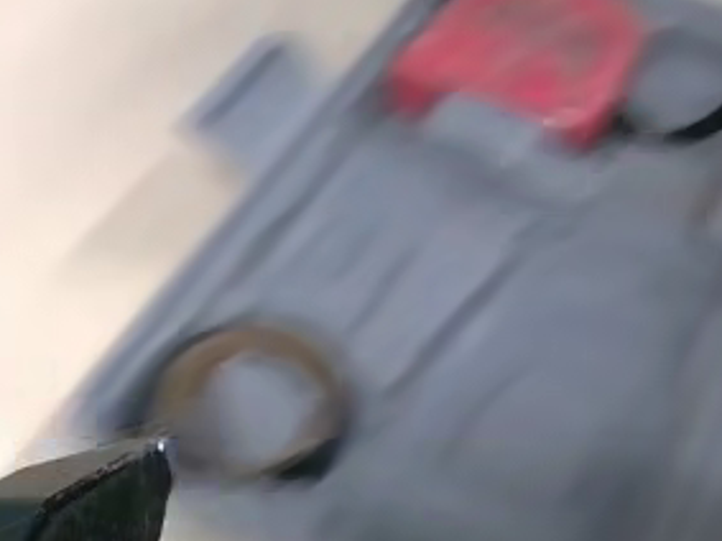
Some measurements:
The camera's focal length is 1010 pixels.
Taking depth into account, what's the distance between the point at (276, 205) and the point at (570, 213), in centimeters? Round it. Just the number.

7

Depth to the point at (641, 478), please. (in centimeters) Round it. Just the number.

20

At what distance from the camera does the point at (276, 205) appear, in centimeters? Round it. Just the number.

25

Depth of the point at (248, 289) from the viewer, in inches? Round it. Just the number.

9

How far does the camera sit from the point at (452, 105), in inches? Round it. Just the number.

11

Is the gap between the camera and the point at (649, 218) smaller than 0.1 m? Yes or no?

No

